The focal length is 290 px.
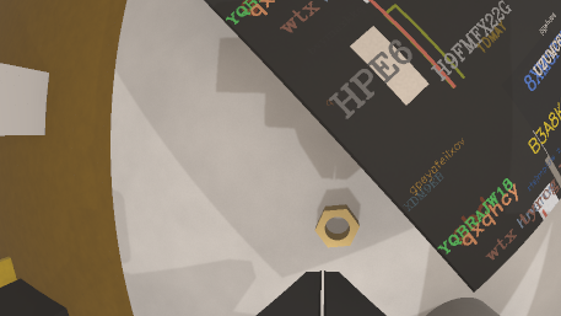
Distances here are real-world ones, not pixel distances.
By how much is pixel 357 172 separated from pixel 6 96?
135.7 cm

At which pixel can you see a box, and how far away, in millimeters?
(441, 53), 63 millimeters

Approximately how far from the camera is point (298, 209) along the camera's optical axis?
14.9 centimetres

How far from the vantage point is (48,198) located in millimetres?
1038

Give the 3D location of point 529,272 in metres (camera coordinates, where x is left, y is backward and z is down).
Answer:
(-0.155, -0.122, 0.077)

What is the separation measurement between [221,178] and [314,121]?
0.197 ft

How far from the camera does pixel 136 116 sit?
0.17 metres

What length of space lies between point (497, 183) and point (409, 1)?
5.6 cm

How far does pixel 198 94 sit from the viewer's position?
0.513 ft

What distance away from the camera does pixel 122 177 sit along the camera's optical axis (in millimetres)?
172

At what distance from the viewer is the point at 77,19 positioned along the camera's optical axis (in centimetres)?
94.2

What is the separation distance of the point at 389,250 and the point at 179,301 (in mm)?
140

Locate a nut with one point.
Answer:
(336, 237)

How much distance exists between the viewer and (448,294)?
0.443ft

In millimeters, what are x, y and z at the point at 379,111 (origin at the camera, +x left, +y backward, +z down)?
(-25, -68, -12)

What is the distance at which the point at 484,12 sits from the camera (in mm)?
59
